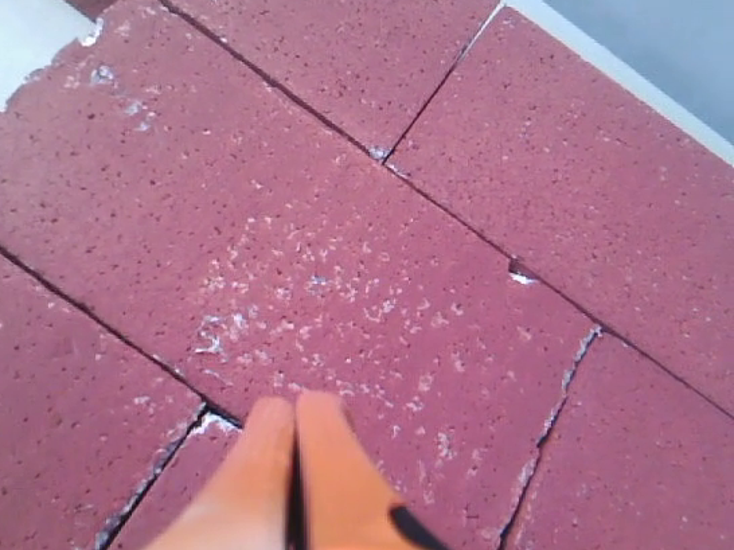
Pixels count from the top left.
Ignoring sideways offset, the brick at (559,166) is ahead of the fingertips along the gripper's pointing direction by 18.8 centimetres.
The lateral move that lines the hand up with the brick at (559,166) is 11.6 centimetres to the right.
